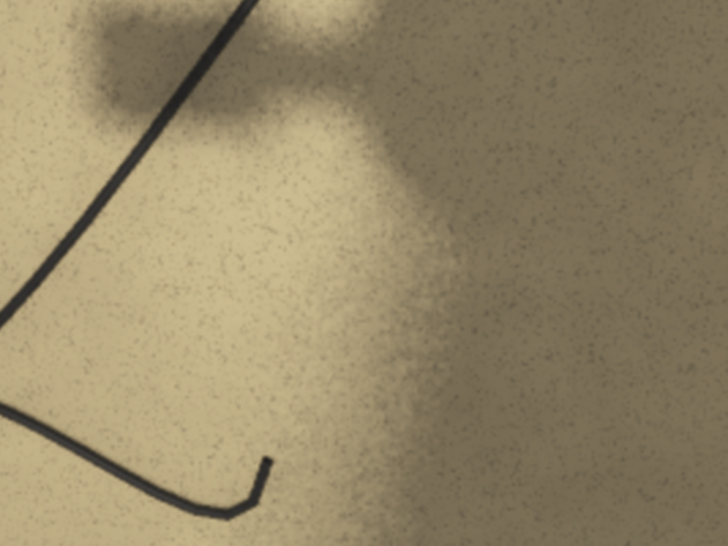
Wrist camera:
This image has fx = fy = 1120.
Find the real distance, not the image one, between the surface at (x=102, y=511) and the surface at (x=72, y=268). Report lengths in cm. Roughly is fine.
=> about 9 centimetres
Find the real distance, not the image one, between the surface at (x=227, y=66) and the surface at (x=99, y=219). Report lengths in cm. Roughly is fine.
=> about 7 centimetres
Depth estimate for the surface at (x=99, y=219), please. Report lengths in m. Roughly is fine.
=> about 0.38 metres
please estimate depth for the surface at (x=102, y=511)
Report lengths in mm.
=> about 417 millimetres
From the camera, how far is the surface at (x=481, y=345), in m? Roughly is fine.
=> about 0.38 metres
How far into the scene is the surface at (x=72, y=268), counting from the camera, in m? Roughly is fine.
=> about 0.39 metres
